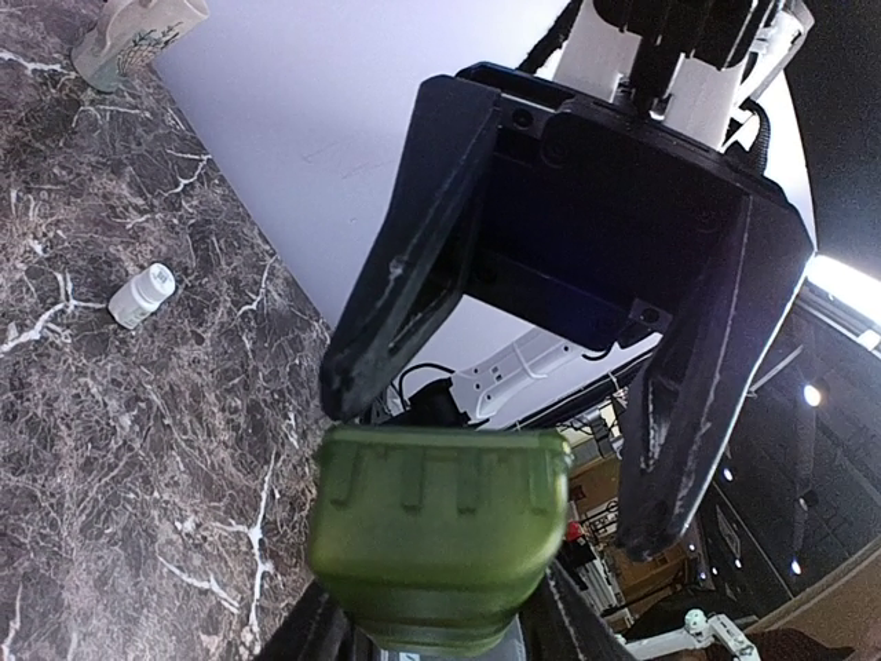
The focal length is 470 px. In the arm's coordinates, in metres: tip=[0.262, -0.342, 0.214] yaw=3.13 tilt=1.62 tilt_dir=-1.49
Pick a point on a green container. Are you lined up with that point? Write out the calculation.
Green container: pixel (438, 523)
Where the gripper would land if it went straight down: (439, 582)
Error right in the image: about -0.031 m
Error up in the image: about -0.021 m (as if seen from straight overhead; perspective puts the point's pixel above the landing spot)
Image right, in the arm's axes = (cos(yaw), sin(yaw)) = (cos(3.13), sin(3.13)) = (-1.000, 0.012)
Image up, in the arm's axes = (-sin(yaw), cos(yaw)) = (-0.012, -1.000)
Move = error right * image right + error up * image up = -0.031 * (-1.000, 0.012) + (-0.021) * (-0.012, -1.000) = (0.031, 0.021) m
New position = tip + move = (0.262, -0.342) + (0.031, 0.021) = (0.293, -0.321) m
Distance to move = sqrt(0.031^2 + 0.021^2) = 0.037 m
Lined up (within 0.02 m)? 0.037 >= 0.02, so no
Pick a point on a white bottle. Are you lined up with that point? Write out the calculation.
White bottle: pixel (142, 295)
Where the gripper would land if it went straight down: (439, 582)
Error right in the image: about -0.120 m
Error up in the image: about 0.209 m
Image right, in the arm's axes = (cos(yaw), sin(yaw)) = (cos(3.13), sin(3.13)) = (-1.000, 0.012)
Image up, in the arm's axes = (-sin(yaw), cos(yaw)) = (-0.012, -1.000)
Move = error right * image right + error up * image up = -0.120 * (-1.000, 0.012) + 0.209 * (-0.012, -1.000) = (0.117, -0.210) m
New position = tip + move = (0.262, -0.342) + (0.117, -0.210) = (0.379, -0.552) m
Distance to move = sqrt(0.117^2 + (-0.210)^2) = 0.240 m
Lined up (within 0.02 m)? 0.240 >= 0.02, so no
